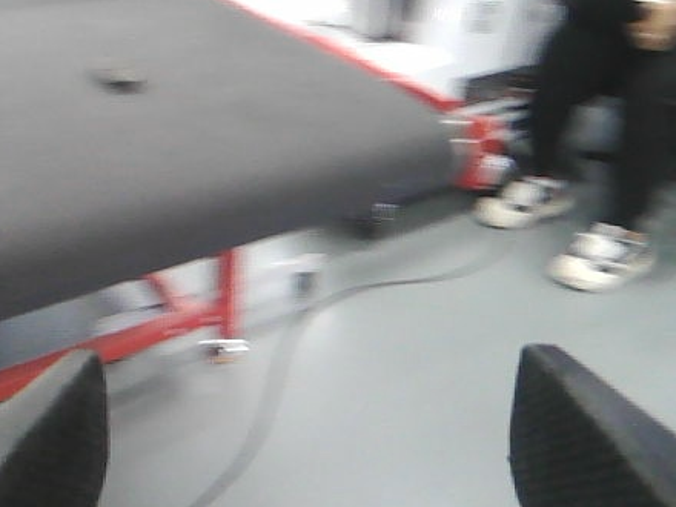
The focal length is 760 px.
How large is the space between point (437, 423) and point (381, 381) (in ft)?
0.523

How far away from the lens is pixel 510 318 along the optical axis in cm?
195.5

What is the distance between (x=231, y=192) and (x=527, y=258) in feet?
5.187

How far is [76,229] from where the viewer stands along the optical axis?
705 mm

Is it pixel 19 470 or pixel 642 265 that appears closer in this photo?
pixel 19 470

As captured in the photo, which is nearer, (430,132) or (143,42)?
(430,132)

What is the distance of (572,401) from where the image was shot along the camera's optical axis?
0.338ft

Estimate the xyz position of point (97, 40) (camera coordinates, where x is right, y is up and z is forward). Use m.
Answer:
(-0.361, 0.320, 1.114)

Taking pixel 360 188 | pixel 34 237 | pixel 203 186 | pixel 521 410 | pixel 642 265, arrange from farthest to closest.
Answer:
pixel 642 265 > pixel 360 188 > pixel 203 186 > pixel 34 237 > pixel 521 410

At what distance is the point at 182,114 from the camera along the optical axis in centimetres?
90.5

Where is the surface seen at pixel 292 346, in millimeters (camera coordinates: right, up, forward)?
(-107, -219, 1797)

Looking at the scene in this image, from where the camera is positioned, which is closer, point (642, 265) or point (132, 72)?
point (132, 72)

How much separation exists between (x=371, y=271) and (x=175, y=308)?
616mm

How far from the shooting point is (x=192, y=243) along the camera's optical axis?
2.498 ft

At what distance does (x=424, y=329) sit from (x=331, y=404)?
36.2 centimetres

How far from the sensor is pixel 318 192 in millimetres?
826

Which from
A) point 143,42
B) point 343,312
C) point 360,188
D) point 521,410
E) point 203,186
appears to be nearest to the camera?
point 521,410

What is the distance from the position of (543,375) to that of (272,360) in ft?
5.446

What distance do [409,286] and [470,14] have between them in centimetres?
75.0

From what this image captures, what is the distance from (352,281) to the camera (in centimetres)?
204.9

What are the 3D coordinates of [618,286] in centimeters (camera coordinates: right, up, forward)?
(76.6, -8.8, 211.5)

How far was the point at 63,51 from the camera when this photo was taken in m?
1.066

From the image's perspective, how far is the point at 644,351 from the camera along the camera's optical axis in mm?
1872
